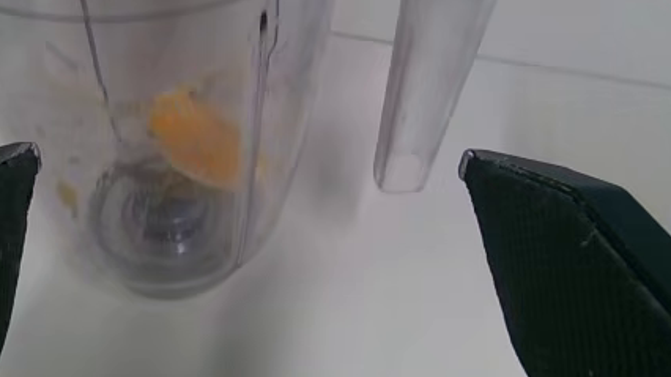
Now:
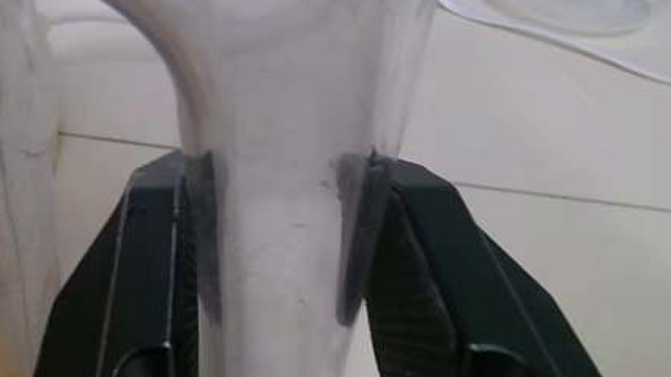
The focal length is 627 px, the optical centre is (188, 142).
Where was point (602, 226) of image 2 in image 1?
[627, 103]
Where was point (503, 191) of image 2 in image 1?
[557, 77]
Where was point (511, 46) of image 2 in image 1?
out of view
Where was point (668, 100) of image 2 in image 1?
out of view
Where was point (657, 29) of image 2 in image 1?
out of view
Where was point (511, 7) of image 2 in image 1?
out of view
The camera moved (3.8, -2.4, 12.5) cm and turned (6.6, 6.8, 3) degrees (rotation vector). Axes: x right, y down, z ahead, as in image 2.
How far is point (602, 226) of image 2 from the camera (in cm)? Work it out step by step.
In image 1: (627, 103)
Lens distortion: small
With the camera's turn undone = (627, 103) rotated by (-6.6, -6.8, -3) degrees = (523, 156)
Disparity in x = 523 - 602 = -79 px
Pixels from centre = 523 - 188 = 335 px
Depth = (focal length × move right - pixels from centre × move ahead) / disparity = (627 × 3.8 - 335 × 12.5) / (-79) = (2382.6 - 4187.5) / (-79) = -1804.9 / (-79) = 22.8 cm
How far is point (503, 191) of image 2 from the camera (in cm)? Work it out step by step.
In image 1: (557, 77)
Lens distortion: small
With the camera's turn undone = (557, 77) rotated by (-6.6, -6.8, -3) degrees = (459, 135)
Disparity in y = 135 - 191 = -56 px
Pixels from centre = 135 - 142 = -7 px
Depth = (focal length × move down - pixels from centre × move ahead) / disparity = (627 × (-2.4) - (-7) × 12.5) / (-56) = (-1504.8 - (-87.5)) / (-56) = -1417.3 / (-56) = 25.3 cm
